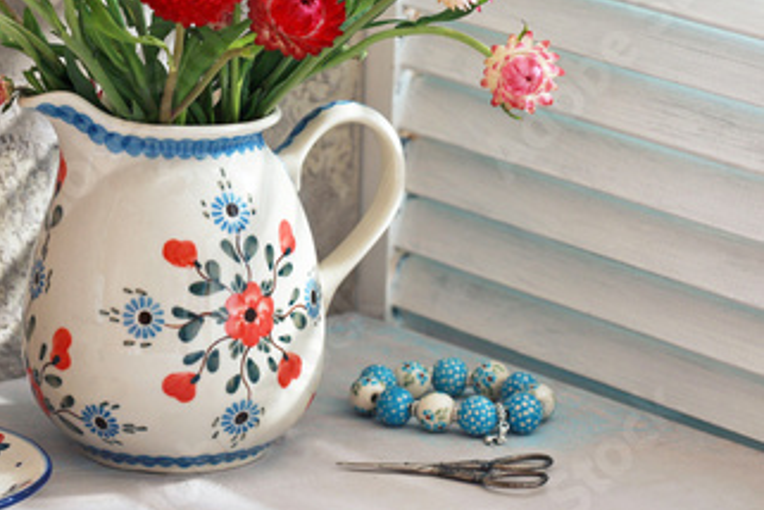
Question: Does the ceramic jug @ (184,284) measure less than 400 mm from side to side? (Y/N)
Answer: Y

Question: longest dimension the scissors @ (474,470)
In millimetres, please.
Answer: 99

